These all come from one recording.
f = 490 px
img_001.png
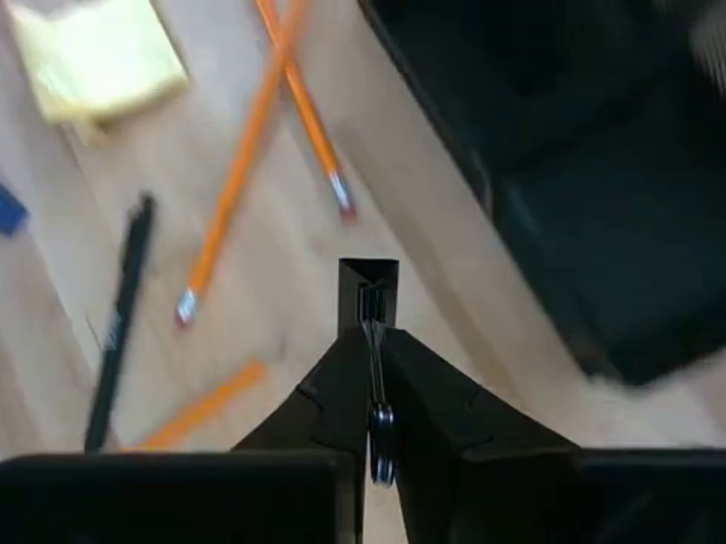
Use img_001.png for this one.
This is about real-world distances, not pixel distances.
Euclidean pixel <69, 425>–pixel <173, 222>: 0.125 metres.
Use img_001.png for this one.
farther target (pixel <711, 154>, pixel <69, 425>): Pixel <69, 425>.
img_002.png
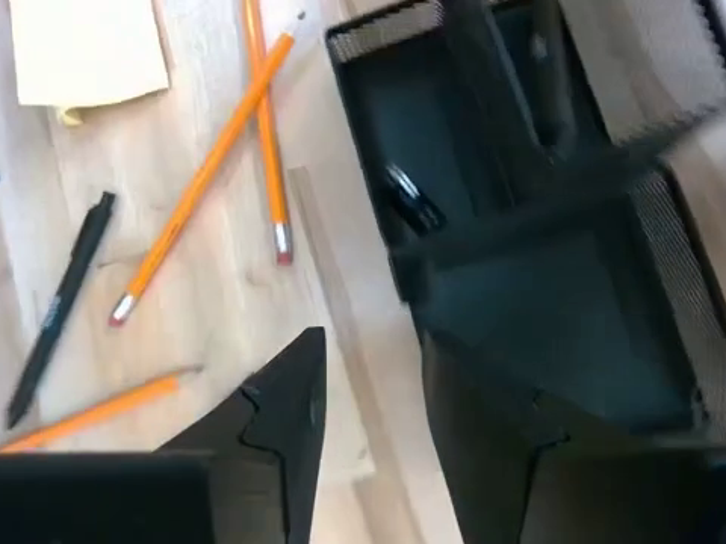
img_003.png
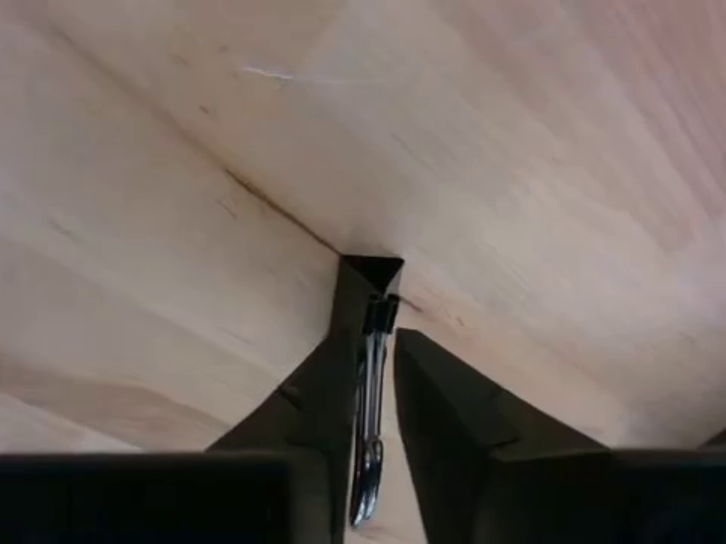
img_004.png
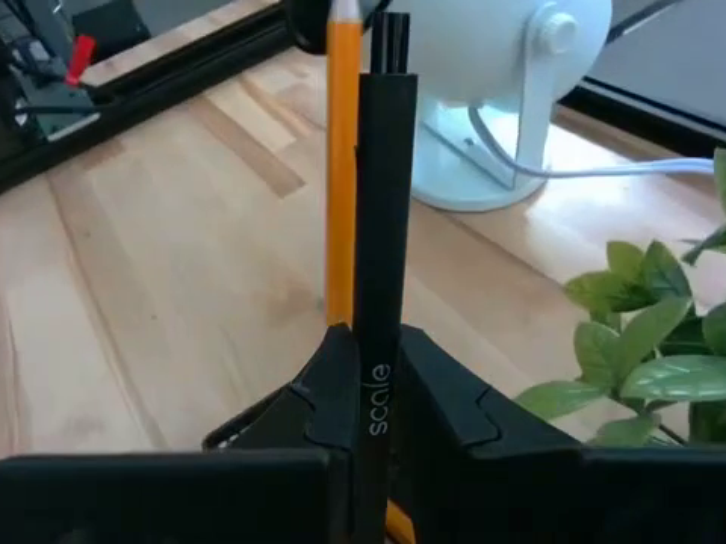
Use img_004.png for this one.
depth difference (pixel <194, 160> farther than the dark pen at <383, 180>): 0.311 metres.
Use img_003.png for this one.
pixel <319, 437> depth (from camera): 0.061 metres.
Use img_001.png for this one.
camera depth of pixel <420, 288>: 0.231 metres.
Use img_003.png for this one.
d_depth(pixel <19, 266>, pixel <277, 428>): 0.042 metres.
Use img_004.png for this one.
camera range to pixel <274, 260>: 0.315 metres.
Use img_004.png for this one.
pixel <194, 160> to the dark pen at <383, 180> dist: 0.352 metres.
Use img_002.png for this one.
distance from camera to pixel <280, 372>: 0.080 metres.
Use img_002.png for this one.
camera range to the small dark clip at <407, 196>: 0.238 metres.
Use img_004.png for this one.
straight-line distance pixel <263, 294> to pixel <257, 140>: 0.165 metres.
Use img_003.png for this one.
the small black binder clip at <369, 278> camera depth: 0.116 metres.
